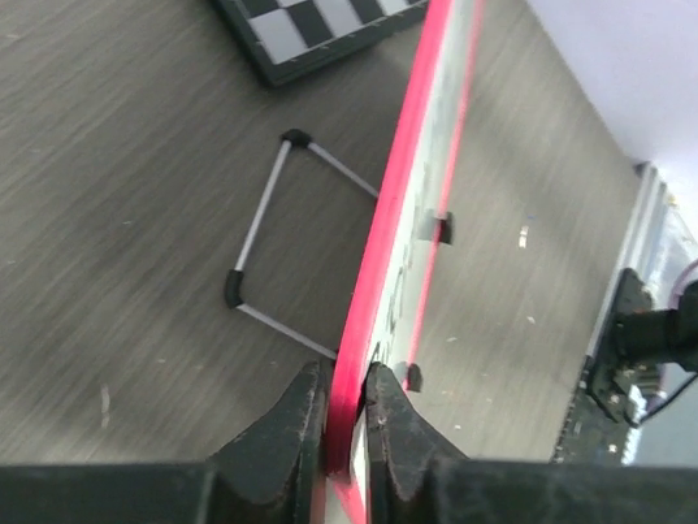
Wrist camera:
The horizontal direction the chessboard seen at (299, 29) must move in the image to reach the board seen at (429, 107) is right.
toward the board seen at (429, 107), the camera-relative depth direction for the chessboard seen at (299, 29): closer
